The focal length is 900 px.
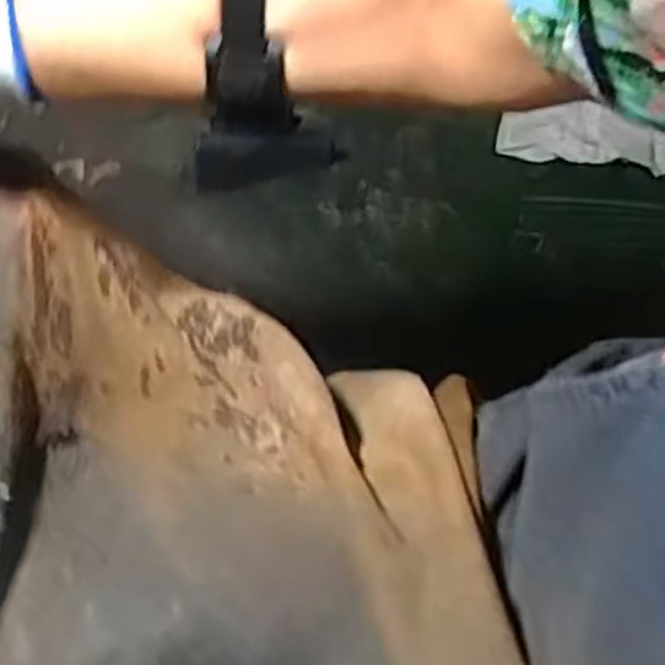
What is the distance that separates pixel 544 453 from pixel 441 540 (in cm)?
8.9

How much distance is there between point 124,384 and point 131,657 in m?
0.184

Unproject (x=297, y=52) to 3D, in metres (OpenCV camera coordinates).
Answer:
(-0.016, -0.125, 0.393)

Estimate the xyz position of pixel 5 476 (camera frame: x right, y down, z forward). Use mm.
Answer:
(-176, 77, 475)

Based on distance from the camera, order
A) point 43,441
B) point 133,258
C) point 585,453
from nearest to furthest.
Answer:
1. point 585,453
2. point 43,441
3. point 133,258

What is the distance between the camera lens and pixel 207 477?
0.550m

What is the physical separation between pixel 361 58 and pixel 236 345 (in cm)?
30.1

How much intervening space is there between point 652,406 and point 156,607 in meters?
0.288

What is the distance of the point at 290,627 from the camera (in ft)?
1.543

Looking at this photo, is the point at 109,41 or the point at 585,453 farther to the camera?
the point at 109,41

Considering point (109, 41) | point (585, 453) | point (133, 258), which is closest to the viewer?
point (585, 453)

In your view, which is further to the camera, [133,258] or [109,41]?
[133,258]

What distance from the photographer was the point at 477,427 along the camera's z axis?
52.9cm

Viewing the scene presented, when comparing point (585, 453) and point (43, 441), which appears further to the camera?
point (43, 441)

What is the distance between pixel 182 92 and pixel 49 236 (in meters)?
0.165

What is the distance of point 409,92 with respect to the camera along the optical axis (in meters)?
0.403

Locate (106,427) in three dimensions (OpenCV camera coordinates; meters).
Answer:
(-0.145, 0.060, 0.564)

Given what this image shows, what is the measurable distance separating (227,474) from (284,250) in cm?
63.3

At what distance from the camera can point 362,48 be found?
0.387 m

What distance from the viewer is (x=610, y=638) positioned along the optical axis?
0.965 feet

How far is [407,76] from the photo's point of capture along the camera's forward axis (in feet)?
1.285

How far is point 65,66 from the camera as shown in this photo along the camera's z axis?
41.1cm

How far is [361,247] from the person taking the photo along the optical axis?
1166 mm
